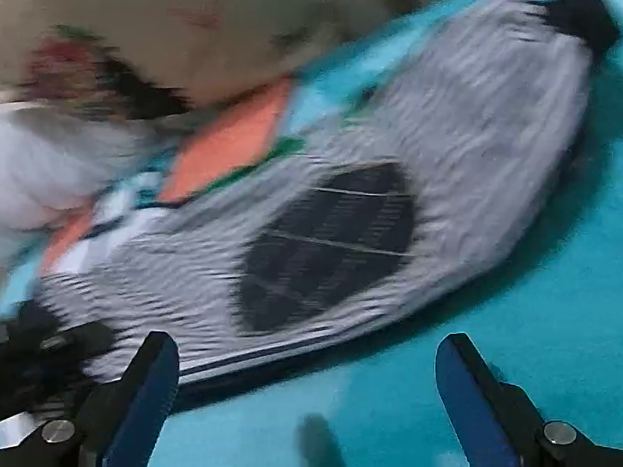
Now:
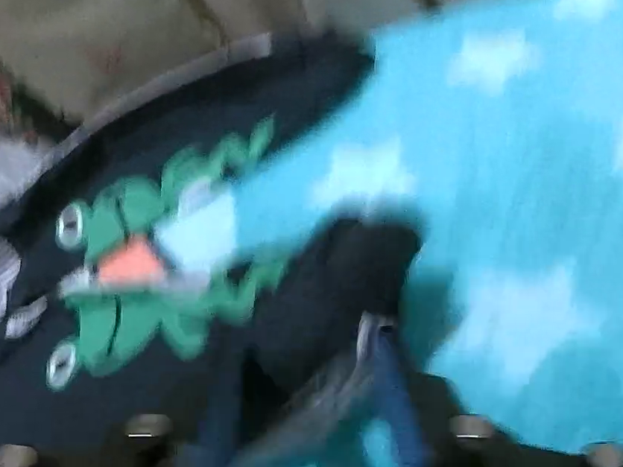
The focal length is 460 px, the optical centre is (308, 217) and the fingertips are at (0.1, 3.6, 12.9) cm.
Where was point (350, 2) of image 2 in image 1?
out of view
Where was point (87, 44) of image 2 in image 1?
[179, 3]
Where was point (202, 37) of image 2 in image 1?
out of view
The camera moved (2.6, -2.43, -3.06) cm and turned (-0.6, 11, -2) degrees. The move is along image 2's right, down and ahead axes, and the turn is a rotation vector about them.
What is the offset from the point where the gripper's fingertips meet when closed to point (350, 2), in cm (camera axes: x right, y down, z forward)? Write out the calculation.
Match in image 1: out of view, so can't triangulate
Depth ~ 31.0 cm
Right of the camera ~ 3.1 cm
Down from the camera ~ -15.8 cm
From the fingertips = (right, down, depth) - fingertips = (3.1, -15.8, 31.0) - (0.1, 3.6, 12.9) = (3.0, -19.4, 18.1) cm
Is that point where the fingertips would close? no
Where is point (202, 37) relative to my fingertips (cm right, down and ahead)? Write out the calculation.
Match in image 1: out of view, so can't triangulate
Depth ~ 32.0 cm
Right of the camera ~ -8.0 cm
Down from the camera ~ -13.5 cm
From the fingertips = (right, down, depth) - fingertips = (-8.0, -13.5, 32.0) - (0.1, 3.6, 12.9) = (-8.1, -17.1, 19.1) cm
Is that point where the fingertips would close? no
